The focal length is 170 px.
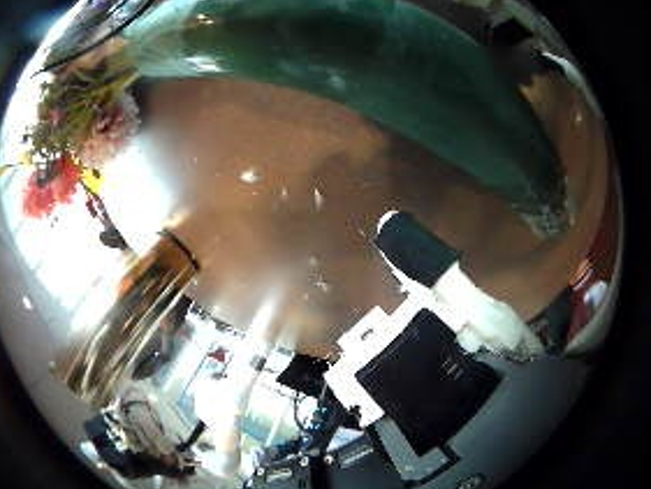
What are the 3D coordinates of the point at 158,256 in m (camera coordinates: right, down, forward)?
(-0.214, 0.021, 0.166)

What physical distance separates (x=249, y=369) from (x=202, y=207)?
48.8 centimetres

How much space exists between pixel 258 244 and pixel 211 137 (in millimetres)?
91

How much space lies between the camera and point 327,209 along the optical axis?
10.2 centimetres

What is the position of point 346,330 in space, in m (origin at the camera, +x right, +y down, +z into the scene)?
(0.029, 0.111, 0.217)

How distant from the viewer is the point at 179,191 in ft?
0.407

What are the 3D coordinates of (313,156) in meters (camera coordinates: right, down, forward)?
(-0.005, -0.044, 0.081)

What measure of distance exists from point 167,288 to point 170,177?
0.489 ft

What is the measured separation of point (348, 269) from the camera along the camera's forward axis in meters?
0.134

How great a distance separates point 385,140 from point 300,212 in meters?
0.064

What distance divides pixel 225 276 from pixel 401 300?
0.211 m

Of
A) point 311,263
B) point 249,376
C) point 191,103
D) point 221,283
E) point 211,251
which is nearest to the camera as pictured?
point 191,103

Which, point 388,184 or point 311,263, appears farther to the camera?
point 311,263

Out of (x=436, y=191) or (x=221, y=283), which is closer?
(x=436, y=191)

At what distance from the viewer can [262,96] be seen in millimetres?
63

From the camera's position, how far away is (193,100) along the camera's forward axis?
0.216 ft

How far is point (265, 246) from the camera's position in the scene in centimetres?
14.2

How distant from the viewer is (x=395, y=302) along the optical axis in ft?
0.487

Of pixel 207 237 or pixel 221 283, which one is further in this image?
pixel 221 283

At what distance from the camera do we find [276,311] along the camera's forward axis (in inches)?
9.40

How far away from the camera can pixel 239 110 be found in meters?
0.069

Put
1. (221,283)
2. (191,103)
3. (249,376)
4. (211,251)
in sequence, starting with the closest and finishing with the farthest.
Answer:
(191,103)
(211,251)
(221,283)
(249,376)

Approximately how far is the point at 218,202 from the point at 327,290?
123 millimetres
